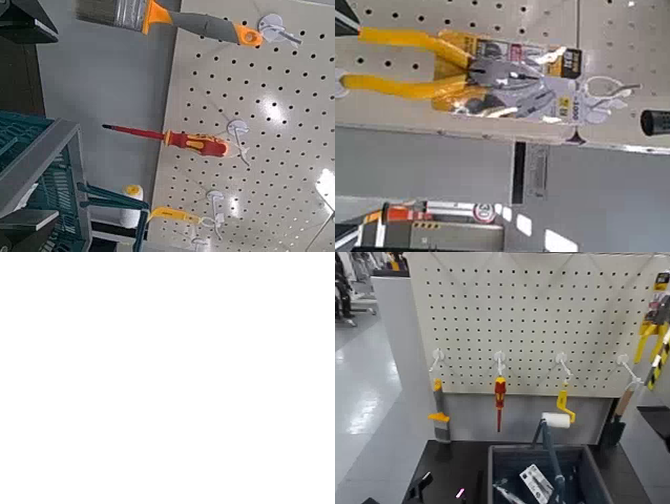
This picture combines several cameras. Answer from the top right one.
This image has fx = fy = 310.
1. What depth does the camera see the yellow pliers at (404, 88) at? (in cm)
24.1
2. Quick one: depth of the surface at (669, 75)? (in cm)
38.0
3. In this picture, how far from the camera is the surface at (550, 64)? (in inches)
10.8
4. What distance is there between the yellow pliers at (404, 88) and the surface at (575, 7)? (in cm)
24.6
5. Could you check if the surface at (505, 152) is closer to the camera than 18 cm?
no
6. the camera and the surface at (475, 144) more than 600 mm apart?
no
